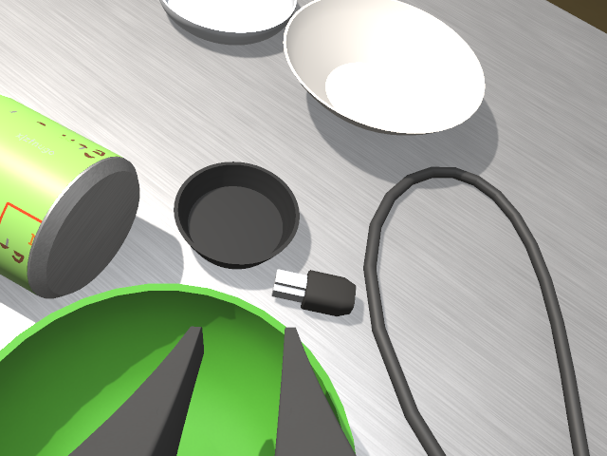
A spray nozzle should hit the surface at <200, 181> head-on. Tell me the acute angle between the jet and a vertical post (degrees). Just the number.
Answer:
69
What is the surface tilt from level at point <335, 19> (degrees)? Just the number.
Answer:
46
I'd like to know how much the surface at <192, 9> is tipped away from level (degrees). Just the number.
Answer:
0
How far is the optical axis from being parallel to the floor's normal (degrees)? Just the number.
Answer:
36
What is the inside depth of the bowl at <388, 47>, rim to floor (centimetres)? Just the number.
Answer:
3
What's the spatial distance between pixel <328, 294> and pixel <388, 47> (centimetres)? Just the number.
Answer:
20
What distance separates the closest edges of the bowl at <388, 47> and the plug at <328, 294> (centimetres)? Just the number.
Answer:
8
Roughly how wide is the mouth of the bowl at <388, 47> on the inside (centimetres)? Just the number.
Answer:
12
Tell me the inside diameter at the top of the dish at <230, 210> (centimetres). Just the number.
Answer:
6
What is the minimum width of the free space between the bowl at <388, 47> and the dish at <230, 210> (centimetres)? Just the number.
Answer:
5
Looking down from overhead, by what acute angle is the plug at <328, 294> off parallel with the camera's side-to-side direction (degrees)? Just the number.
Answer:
8
